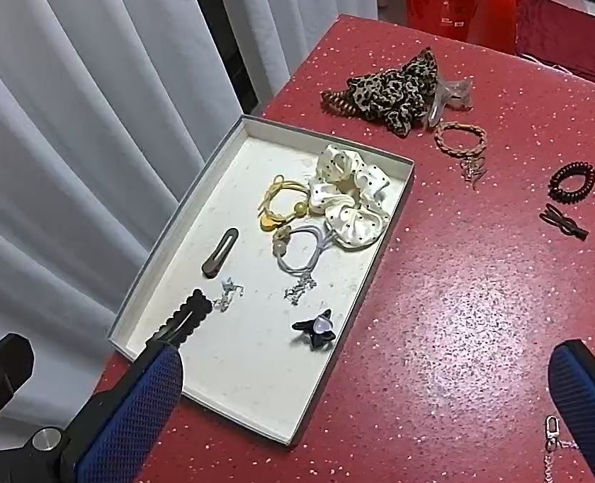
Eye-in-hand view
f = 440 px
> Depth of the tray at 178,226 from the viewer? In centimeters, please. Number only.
44.9
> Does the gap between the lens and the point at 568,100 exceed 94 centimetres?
No.
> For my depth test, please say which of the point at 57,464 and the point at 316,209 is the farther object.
point at 316,209
